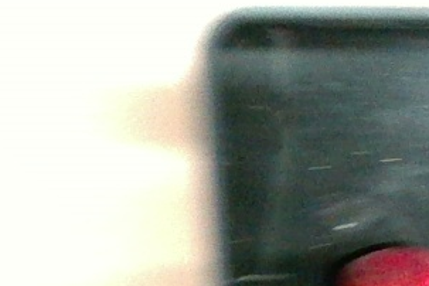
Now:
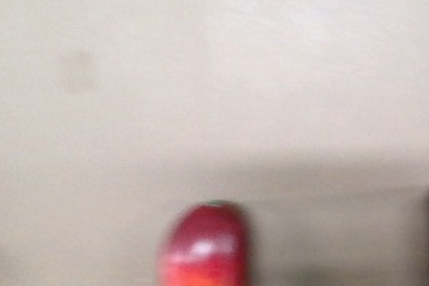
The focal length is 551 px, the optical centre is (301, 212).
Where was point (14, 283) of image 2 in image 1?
out of view
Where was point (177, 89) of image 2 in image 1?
out of view
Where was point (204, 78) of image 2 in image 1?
out of view
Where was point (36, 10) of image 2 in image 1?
out of view
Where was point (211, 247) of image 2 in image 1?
out of view
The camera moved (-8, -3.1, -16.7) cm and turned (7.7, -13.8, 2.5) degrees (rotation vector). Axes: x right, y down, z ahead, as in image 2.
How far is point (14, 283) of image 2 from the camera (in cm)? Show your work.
Match in image 1: out of view, so can't triangulate
Depth by eye ≈ 45.1 cm
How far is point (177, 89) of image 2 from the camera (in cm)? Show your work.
Match in image 1: out of view, so can't triangulate
Depth by eye ≈ 41.5 cm
